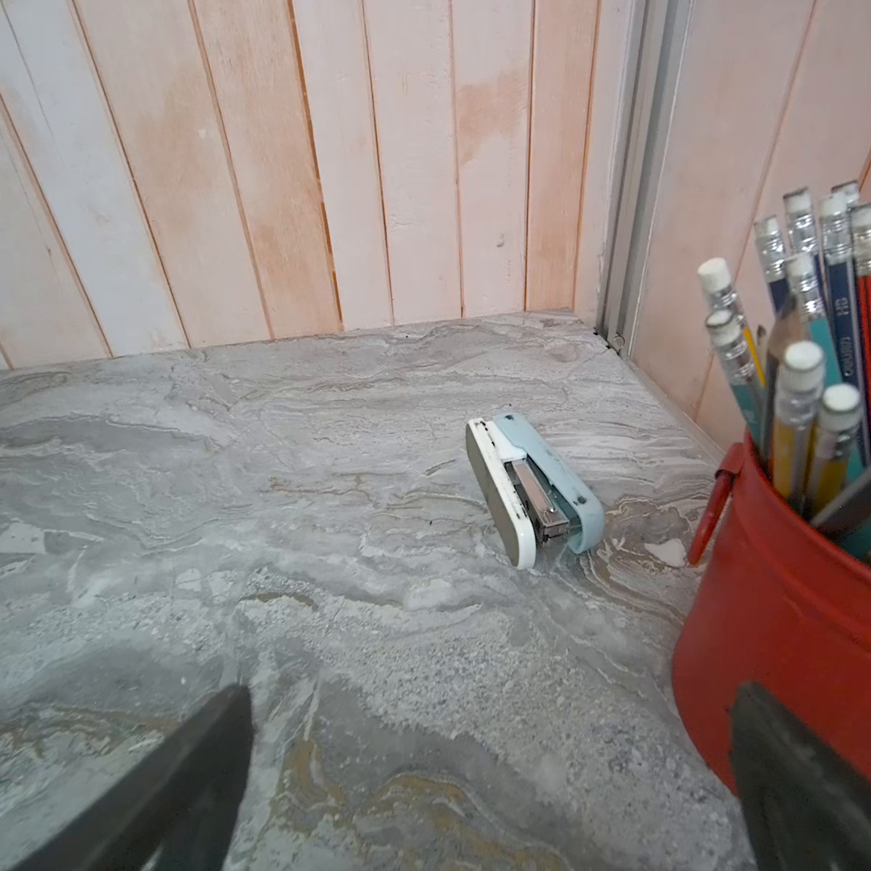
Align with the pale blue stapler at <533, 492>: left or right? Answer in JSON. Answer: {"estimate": "right"}
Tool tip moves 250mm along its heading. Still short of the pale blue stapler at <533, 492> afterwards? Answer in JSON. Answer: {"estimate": false}
